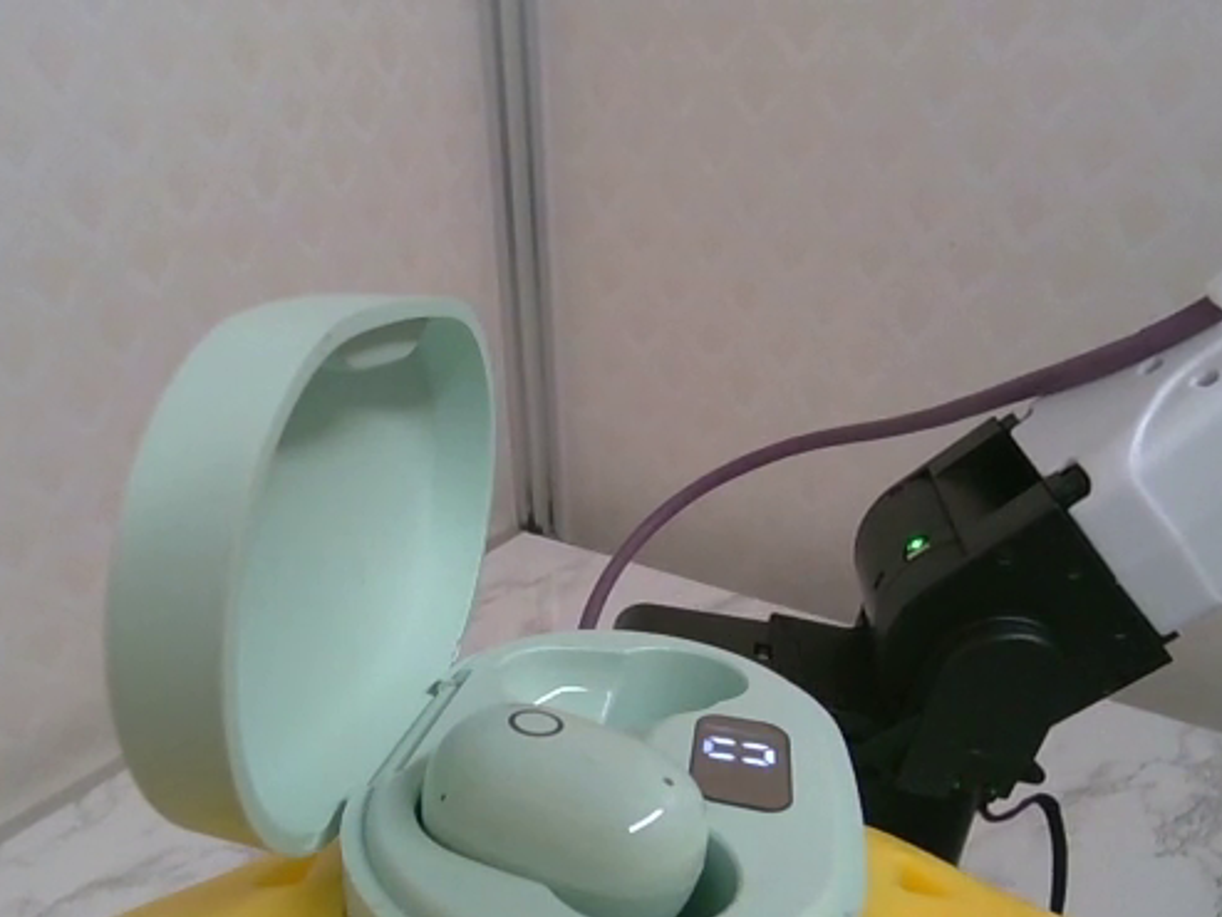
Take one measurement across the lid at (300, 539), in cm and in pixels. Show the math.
Actual span ≈ 3.8 cm
Edges: (225, 839), (361, 296)
Apparent span = √((361 − 225)² + (839 − 296)²) = 560 px
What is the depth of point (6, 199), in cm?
50.9
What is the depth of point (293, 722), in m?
0.080
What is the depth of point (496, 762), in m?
0.068
